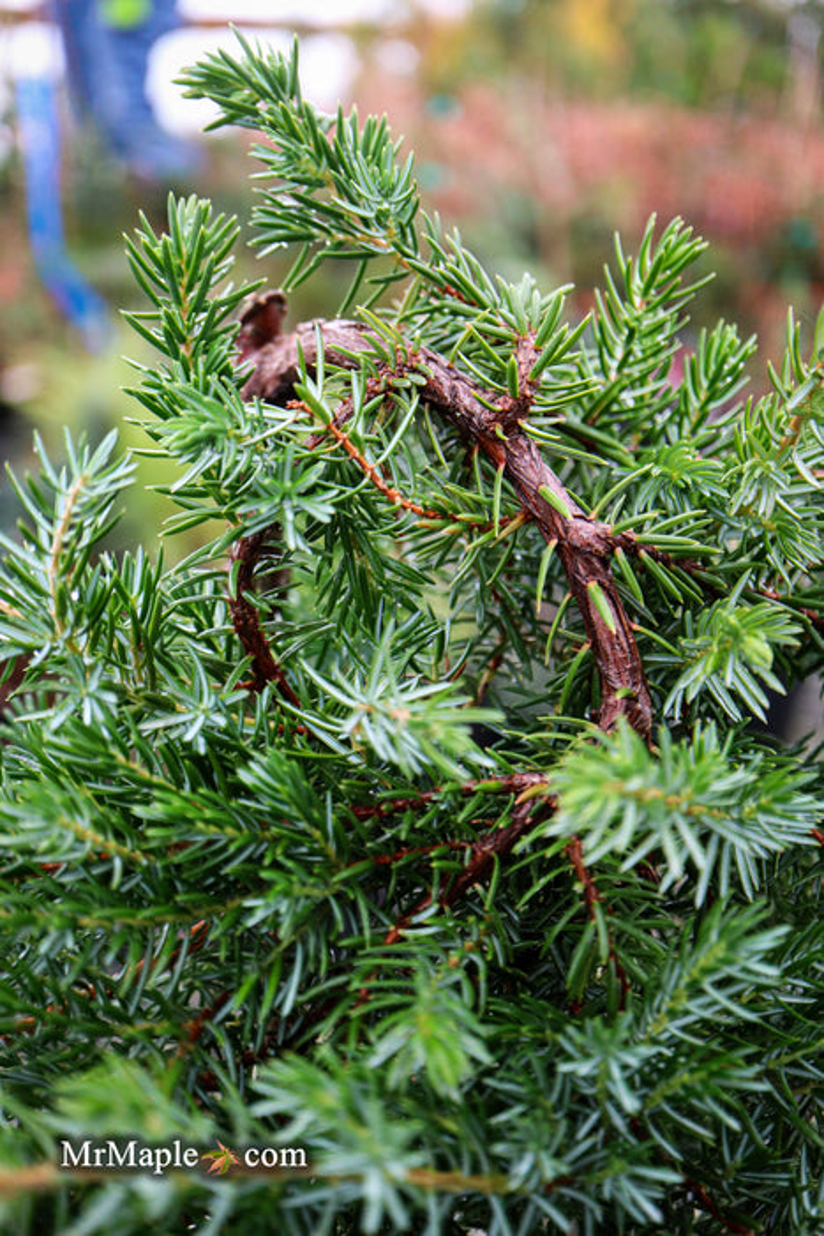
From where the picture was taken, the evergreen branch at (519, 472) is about 26.0 centimeters away.
